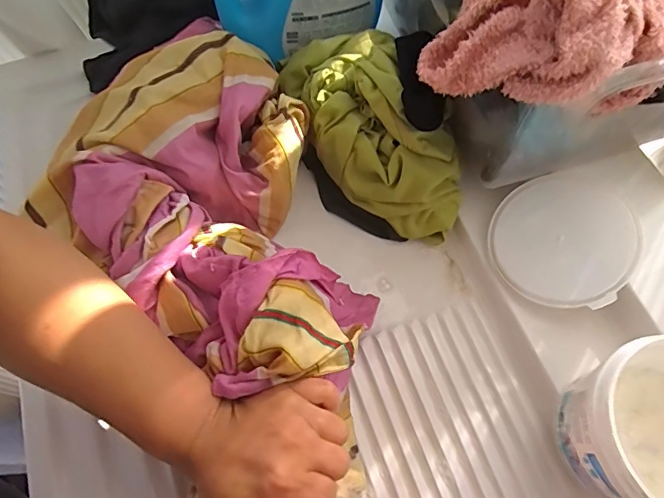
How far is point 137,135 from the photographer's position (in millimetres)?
424

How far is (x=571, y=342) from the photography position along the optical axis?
0.42m

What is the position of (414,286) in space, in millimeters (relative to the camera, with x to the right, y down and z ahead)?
(82, 38, 463)

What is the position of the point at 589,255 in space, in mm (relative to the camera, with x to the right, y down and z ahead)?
(232, 6, 419)

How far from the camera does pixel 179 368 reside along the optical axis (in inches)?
12.94

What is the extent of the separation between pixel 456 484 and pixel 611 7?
36.7cm

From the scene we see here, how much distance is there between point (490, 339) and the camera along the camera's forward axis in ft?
1.47

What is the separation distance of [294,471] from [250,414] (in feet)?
0.17

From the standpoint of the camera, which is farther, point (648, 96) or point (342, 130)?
point (342, 130)

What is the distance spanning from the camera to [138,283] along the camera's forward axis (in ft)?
1.20

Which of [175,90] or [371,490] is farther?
[175,90]

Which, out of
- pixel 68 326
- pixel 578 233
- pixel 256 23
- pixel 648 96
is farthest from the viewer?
pixel 256 23

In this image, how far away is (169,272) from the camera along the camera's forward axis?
0.37 metres

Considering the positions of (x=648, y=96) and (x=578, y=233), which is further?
(x=578, y=233)

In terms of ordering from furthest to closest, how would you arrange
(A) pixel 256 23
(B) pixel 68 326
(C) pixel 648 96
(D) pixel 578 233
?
(A) pixel 256 23
(D) pixel 578 233
(C) pixel 648 96
(B) pixel 68 326

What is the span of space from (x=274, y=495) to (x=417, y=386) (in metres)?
0.18

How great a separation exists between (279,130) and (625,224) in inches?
12.69

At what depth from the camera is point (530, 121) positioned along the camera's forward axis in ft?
1.14

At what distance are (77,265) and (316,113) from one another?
252mm

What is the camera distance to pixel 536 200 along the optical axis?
0.45 meters

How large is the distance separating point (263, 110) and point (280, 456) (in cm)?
32.4

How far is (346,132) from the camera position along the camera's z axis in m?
0.44

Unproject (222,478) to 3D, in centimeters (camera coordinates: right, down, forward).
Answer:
(-6.9, 14.6, 29.6)
